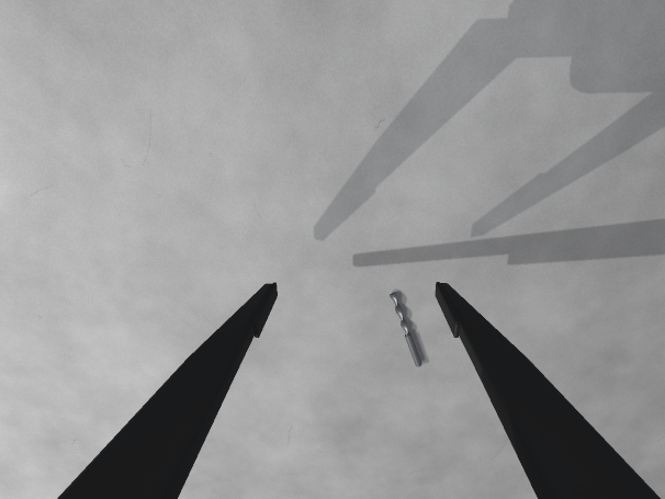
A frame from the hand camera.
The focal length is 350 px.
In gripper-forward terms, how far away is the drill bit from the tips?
approx. 1.0 in
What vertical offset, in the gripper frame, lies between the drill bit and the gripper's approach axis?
down 1.5 in
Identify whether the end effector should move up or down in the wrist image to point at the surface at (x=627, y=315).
down
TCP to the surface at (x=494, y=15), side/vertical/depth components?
right 2.3 in, up 4.5 in, forward 1.1 in
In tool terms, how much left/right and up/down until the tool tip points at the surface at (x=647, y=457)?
right 8.2 in, down 5.8 in
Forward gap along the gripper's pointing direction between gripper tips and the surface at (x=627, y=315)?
approx. 1.2 in
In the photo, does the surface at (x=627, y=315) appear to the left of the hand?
nope
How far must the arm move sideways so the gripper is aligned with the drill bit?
right 1.1 in
